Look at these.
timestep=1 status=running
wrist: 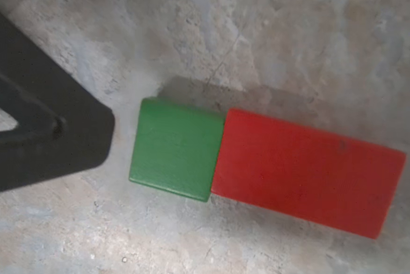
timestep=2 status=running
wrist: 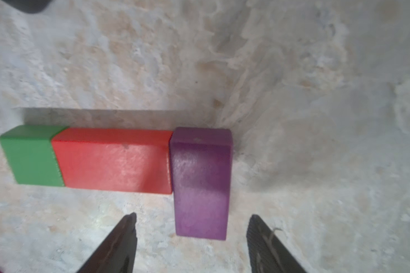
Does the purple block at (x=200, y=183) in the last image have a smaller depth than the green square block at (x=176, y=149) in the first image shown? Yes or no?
Yes.

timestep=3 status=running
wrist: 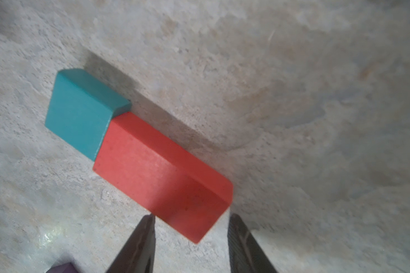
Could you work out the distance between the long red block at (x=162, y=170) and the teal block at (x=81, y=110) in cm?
4.4 cm.

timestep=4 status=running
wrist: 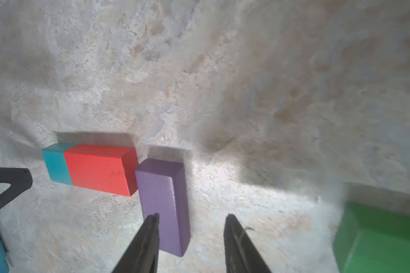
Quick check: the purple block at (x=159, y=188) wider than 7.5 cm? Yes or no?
No.

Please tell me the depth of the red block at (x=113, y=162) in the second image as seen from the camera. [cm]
9.7 cm.

